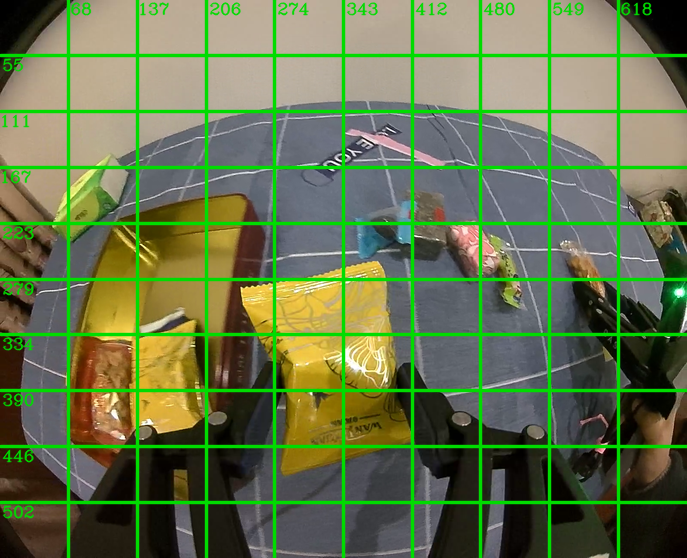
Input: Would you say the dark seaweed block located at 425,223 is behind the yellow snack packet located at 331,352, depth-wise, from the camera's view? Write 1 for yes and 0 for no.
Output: 1
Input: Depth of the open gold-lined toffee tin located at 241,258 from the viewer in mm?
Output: approximately 177 millimetres
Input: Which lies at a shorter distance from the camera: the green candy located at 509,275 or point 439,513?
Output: point 439,513
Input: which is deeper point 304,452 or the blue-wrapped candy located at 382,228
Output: the blue-wrapped candy located at 382,228
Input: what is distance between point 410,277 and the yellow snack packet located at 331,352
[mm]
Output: approximately 132 millimetres
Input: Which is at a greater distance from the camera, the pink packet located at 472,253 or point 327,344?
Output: the pink packet located at 472,253
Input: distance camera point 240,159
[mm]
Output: approximately 289 millimetres
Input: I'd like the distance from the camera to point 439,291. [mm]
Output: approximately 208 millimetres
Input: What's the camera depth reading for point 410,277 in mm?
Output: approximately 215 millimetres
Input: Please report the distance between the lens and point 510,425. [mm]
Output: approximately 159 millimetres
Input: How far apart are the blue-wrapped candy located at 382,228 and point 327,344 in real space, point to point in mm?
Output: approximately 129 millimetres
